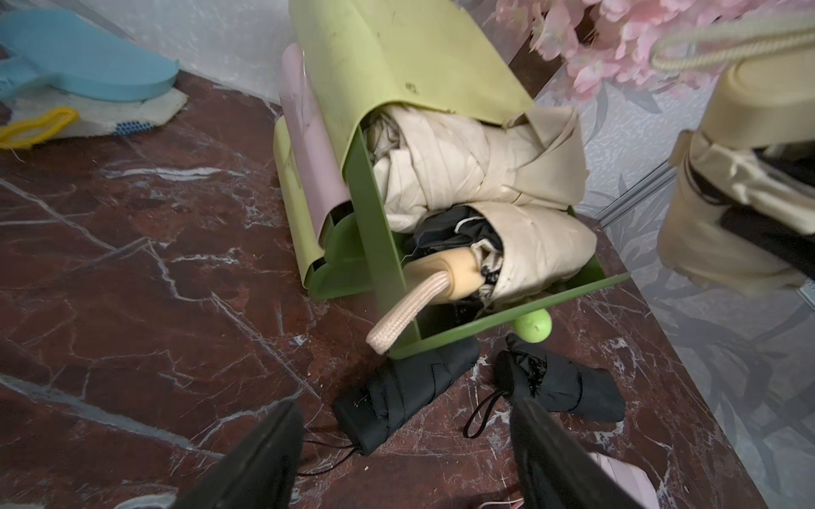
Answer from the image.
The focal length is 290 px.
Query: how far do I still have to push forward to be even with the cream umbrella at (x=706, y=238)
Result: 8.2 centimetres
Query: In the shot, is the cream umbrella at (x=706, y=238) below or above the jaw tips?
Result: Above
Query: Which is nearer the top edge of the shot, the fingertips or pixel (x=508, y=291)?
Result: Pixel (x=508, y=291)
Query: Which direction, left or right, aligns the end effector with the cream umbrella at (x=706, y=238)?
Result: Right
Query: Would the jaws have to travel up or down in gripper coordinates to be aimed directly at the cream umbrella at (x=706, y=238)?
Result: Up
